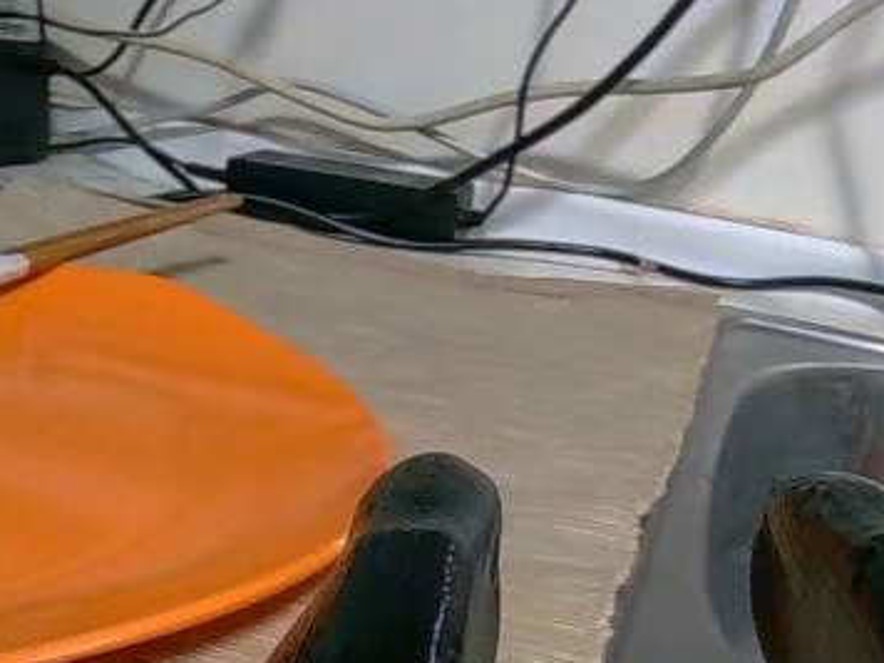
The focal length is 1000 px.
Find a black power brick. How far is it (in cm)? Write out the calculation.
Location: (401, 204)
Edge pixels: (223, 180), (467, 214)
Apparent span = √((467 − 223)² + (214 − 180)²) = 246 px
Physical span ≈ 14.1 cm
Depth = focal length × physical span ÷ apparent span = 1000 × 14.1 ÷ 246 = 57.3 cm
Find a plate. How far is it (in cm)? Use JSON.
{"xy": [83, 465], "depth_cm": 23.1}
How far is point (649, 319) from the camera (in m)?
0.453
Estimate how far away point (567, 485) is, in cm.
27.6
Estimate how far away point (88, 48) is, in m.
0.631
